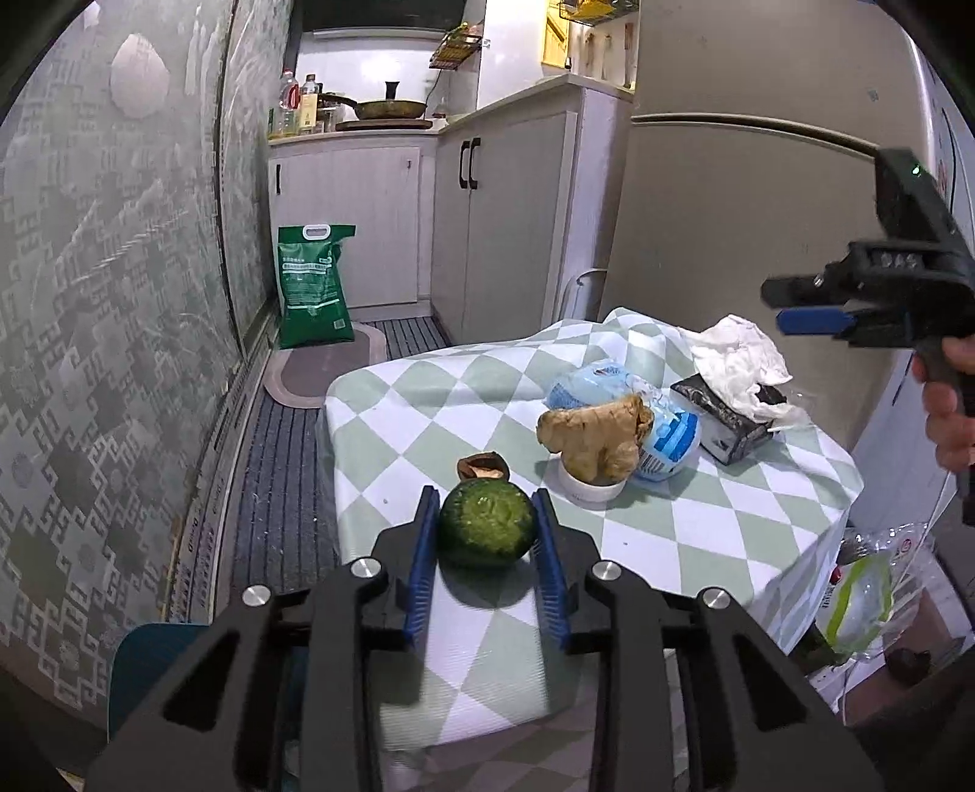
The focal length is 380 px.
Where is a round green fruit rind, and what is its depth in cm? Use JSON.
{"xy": [487, 523], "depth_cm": 10.1}
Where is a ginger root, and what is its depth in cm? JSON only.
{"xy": [595, 436], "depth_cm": 14.4}
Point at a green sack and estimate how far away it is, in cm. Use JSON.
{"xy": [314, 284], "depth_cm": 110.0}
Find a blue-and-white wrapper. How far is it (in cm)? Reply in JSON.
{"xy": [665, 439], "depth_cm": 14.7}
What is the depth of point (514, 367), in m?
0.21
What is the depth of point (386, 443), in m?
0.15
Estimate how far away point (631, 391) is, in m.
0.17
